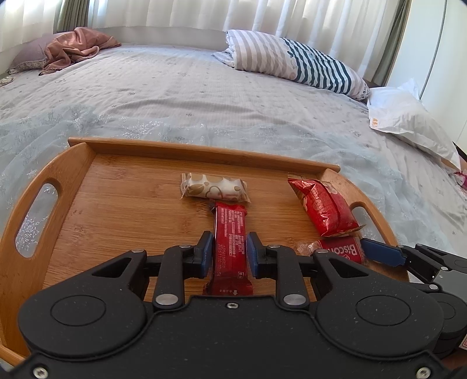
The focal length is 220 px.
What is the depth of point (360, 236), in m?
0.21
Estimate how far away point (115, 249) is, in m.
0.15
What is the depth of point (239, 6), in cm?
103.3
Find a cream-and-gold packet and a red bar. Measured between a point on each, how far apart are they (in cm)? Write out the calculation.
Cream-and-gold packet: pixel (214, 189), depth: about 20.5 cm
Red bar: pixel (231, 242), depth: about 16.1 cm
Offset across the image: about 4.2 cm
Depth offset = 20.5 - 16.1 = 4.4 cm
Distance = sqrt(offset across the image^2 + depth offset^2) = sqrt(4.2^2 + 4.4^2) = 6.1 cm
